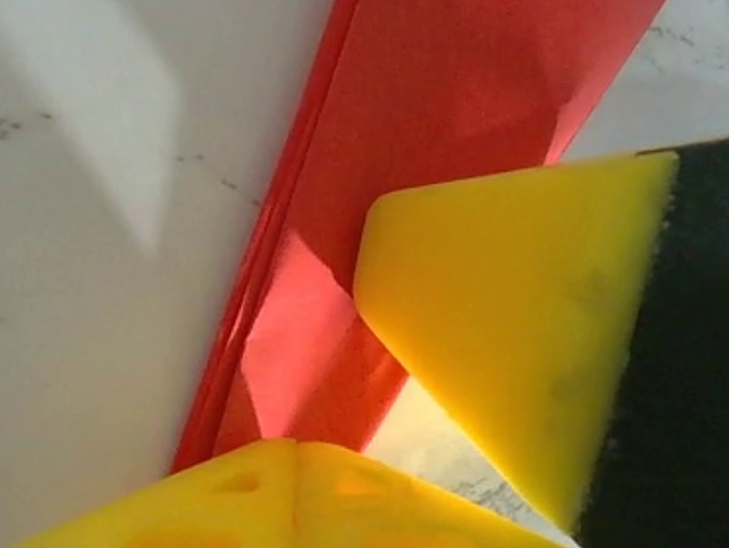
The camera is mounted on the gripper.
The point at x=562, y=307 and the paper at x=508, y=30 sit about 5.4 cm from each other.
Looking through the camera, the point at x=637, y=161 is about 6.7 cm away.
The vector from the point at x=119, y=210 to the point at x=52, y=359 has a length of 1.7 cm.
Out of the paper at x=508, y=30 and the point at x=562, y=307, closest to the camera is the point at x=562, y=307.
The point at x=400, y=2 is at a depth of 9.7 cm.
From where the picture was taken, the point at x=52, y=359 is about 7.6 cm away.
